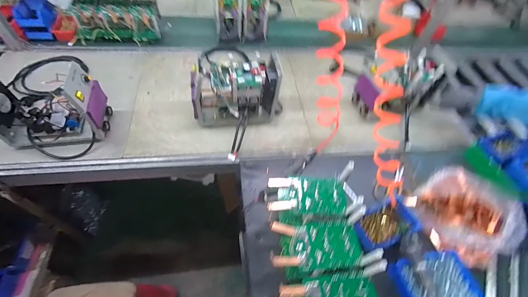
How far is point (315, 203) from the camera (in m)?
0.693
